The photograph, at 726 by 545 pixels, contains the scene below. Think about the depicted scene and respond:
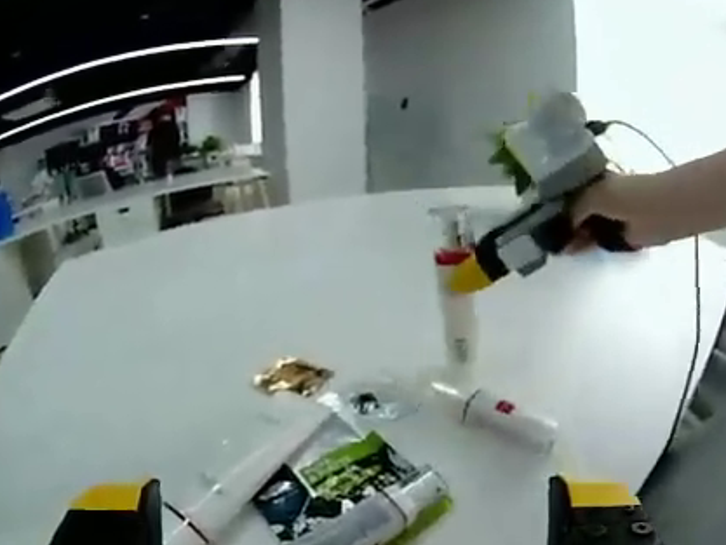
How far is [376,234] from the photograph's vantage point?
2.822 ft

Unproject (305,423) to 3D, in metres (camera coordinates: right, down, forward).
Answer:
(-0.047, 0.123, 0.280)

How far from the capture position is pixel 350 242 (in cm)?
79.8

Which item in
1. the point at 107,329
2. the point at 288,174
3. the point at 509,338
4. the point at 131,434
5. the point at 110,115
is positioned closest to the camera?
the point at 131,434

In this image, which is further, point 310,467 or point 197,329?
point 197,329

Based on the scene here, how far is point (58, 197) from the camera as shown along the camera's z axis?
3359 millimetres

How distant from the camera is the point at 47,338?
1.455 feet

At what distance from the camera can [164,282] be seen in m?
0.63

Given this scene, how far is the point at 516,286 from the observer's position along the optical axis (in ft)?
1.91

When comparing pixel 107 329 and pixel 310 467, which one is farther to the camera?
pixel 107 329

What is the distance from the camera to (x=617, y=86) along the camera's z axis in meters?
1.62

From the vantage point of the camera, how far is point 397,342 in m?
0.43

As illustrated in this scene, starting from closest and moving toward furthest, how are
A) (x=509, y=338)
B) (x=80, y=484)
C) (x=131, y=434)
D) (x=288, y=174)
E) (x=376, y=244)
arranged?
(x=80, y=484) < (x=131, y=434) < (x=509, y=338) < (x=376, y=244) < (x=288, y=174)

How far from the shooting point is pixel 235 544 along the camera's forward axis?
7.42 inches

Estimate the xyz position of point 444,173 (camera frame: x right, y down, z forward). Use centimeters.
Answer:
(70.2, -86.4, 304.7)

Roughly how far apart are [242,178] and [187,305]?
2.30 metres

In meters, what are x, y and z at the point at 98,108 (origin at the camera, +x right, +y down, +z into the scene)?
(-3.696, -2.540, 3.902)

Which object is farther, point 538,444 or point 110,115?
point 110,115

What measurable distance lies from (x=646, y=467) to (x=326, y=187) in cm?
297.2

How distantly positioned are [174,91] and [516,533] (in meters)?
5.97

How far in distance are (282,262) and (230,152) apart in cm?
500.9

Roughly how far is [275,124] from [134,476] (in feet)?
9.50

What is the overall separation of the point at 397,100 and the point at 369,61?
2.109ft
